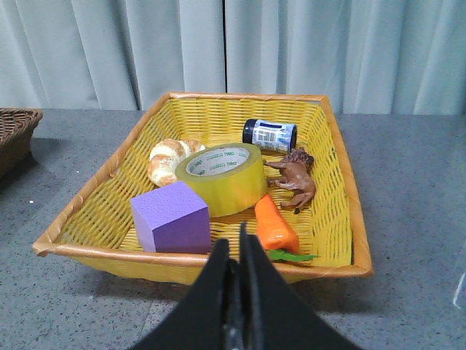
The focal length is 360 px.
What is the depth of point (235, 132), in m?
0.63
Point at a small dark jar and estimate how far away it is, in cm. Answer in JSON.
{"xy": [270, 135], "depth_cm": 54.0}
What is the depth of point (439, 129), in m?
0.66
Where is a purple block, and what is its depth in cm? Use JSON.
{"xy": [171, 216], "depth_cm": 33.9}
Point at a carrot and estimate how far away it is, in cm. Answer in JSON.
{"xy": [274, 224], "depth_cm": 35.8}
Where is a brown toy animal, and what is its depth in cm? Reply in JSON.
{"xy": [295, 179], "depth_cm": 46.1}
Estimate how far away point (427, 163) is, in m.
0.56
